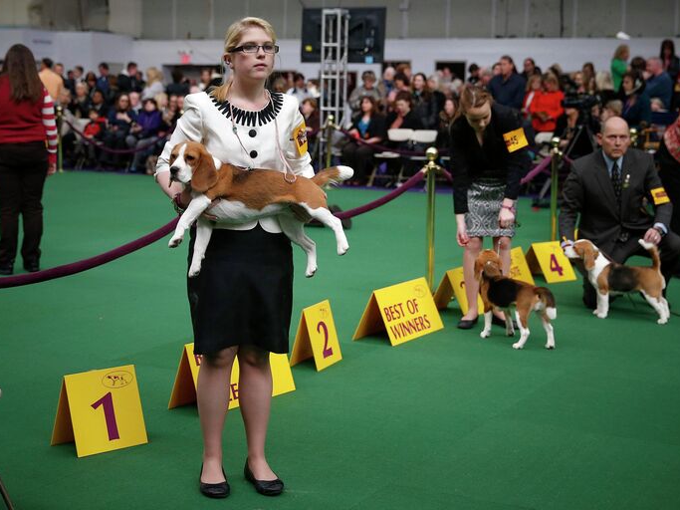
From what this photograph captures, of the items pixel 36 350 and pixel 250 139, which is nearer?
pixel 250 139

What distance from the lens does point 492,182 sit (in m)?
6.14

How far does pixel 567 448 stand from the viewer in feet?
13.3

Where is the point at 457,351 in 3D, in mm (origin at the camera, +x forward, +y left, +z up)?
(5673, -687, -561)

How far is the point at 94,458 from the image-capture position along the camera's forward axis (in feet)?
12.7

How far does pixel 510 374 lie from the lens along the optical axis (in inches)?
205

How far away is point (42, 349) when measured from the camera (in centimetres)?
552

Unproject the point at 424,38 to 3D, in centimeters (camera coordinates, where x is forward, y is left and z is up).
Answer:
(2277, -199, 508)

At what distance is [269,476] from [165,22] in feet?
79.5

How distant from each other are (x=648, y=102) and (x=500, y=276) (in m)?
7.97

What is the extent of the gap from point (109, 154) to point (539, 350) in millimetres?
13344

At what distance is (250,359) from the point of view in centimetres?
347

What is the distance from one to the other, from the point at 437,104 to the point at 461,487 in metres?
12.1

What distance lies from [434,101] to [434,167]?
8398 mm

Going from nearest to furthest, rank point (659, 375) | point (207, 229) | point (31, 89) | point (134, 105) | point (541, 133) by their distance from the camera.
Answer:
point (207, 229), point (659, 375), point (31, 89), point (541, 133), point (134, 105)

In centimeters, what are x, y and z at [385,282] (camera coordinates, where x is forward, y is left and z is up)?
(769, -36, -22)

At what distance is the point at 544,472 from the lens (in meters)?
3.77

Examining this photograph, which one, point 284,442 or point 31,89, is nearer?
point 284,442

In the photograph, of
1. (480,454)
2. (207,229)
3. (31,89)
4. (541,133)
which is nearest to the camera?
(207,229)

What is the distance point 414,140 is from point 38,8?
47.5ft

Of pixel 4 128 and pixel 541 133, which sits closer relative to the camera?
pixel 4 128

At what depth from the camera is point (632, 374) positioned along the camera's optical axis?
5.24 meters

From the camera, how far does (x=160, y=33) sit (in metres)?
26.3
